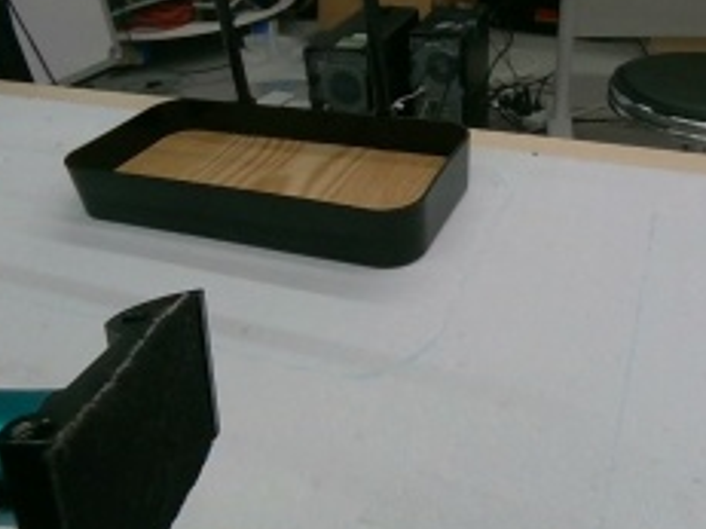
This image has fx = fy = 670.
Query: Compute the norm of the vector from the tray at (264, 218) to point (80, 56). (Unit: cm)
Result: 238.2 cm
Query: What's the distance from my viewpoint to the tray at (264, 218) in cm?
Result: 31.0 cm
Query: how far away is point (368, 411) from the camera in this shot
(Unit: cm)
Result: 22.7 cm
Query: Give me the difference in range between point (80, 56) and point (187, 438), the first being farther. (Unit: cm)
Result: 231.4 cm
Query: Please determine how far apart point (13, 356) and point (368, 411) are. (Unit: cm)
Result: 14.9 cm
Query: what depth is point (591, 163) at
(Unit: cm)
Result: 36.2 cm
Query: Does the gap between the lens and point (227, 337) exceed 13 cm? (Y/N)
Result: Y
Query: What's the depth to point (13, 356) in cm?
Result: 27.4 cm
